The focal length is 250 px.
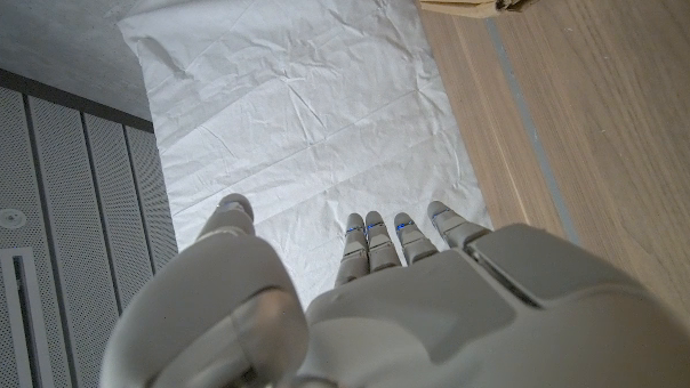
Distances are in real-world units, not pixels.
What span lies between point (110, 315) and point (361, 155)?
54.24 inches

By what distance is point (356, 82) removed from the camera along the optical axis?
0.65m

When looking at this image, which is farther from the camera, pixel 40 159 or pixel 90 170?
pixel 90 170

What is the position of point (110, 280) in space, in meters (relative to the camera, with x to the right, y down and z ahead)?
(-1.127, 0.382, 1.183)

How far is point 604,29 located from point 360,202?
0.48 meters

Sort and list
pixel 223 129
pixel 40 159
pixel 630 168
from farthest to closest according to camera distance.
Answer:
1. pixel 40 159
2. pixel 223 129
3. pixel 630 168

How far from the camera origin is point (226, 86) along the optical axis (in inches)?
29.60

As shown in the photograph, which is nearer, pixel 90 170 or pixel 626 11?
pixel 626 11

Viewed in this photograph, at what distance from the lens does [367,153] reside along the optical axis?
24.96 inches

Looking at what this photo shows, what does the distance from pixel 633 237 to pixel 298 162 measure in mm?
598

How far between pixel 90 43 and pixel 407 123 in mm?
1406

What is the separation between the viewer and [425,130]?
0.60 meters

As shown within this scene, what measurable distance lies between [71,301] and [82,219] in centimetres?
34.0

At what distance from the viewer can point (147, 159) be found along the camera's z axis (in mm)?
1586

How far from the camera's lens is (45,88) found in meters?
1.20

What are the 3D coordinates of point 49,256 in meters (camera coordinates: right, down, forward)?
(-1.211, 0.236, 1.012)

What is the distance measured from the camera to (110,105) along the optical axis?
1.46 m

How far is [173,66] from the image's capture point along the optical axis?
0.82 meters

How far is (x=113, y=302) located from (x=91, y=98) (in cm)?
100.8

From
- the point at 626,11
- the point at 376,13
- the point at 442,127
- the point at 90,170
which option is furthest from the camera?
the point at 90,170

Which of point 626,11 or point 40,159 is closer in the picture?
point 626,11

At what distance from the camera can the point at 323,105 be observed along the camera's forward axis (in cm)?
67.0

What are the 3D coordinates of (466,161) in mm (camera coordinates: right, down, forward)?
(272, -66, 574)
